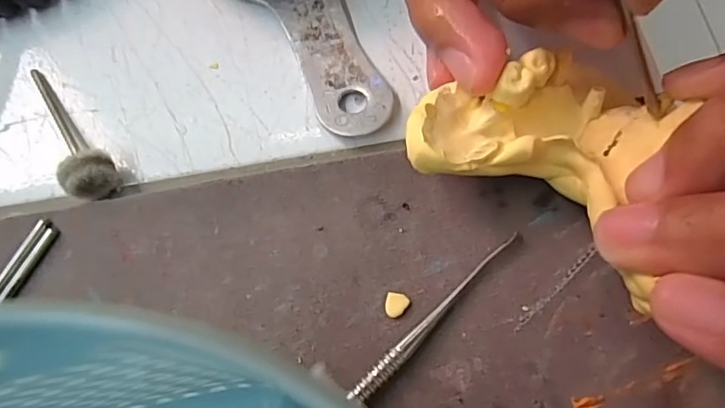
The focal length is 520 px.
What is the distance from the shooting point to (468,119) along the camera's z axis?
123mm

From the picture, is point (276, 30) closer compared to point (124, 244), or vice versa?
point (124, 244)

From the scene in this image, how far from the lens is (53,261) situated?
127 millimetres

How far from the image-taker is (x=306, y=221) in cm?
13.1

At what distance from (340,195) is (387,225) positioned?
0.56 inches

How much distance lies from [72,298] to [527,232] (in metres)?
0.112

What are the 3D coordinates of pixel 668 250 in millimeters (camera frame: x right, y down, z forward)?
(53, 8, 90)

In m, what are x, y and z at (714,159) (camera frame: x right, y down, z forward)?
(0.061, -0.008, 0.091)

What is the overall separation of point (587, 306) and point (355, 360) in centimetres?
5.7

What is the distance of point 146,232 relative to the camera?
129 mm

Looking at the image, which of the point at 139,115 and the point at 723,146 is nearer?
the point at 723,146

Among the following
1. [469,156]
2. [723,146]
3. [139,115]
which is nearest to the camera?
[723,146]

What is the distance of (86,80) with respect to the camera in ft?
0.478

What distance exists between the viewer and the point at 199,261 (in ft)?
0.418

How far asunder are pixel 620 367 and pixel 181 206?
11.1 cm

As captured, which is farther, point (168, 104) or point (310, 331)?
point (168, 104)

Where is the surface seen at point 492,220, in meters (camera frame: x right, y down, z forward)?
(0.033, 0.004, 0.131)

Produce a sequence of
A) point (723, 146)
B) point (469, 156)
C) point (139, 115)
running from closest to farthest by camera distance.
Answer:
point (723, 146)
point (469, 156)
point (139, 115)

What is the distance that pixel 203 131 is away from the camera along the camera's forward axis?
0.142 meters

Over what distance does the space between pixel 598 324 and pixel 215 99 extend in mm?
115

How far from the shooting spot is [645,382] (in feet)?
0.389

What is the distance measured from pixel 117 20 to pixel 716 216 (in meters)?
0.157

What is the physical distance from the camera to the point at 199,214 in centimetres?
12.9
